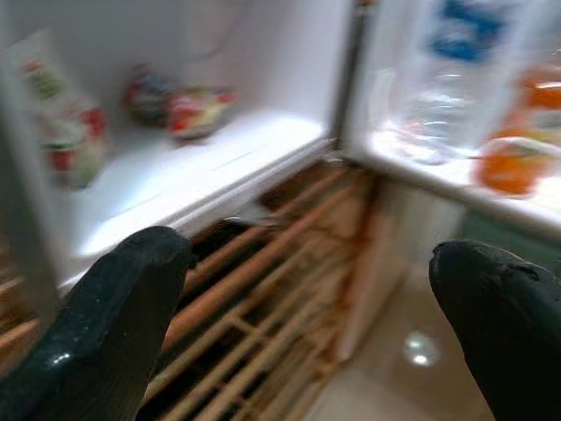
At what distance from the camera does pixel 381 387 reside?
2.928ft

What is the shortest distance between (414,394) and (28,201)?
91.0 cm

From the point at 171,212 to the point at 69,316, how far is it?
11.00 inches

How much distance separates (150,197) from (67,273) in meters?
0.10

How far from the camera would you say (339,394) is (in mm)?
879

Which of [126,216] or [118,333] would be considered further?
[126,216]

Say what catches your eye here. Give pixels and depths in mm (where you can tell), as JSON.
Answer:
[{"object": "carton", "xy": [59, 111]}, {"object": "low inner shelf", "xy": [207, 169], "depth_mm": 400}]

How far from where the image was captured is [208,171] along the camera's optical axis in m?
0.40

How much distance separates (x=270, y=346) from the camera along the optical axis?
20.51 inches

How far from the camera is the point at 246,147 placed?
45.3 cm

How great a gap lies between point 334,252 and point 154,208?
0.39 meters

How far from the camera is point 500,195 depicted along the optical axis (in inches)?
16.28

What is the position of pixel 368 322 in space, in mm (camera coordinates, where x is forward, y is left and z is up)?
(919, -210, -270)

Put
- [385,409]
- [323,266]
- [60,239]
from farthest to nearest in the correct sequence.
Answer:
1. [385,409]
2. [323,266]
3. [60,239]

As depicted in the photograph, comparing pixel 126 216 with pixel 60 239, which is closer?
pixel 60 239

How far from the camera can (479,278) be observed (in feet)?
0.26

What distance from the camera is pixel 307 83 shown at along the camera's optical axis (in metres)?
0.51

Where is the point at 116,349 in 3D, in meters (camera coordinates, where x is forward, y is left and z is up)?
(0.064, 0.027, -0.023)
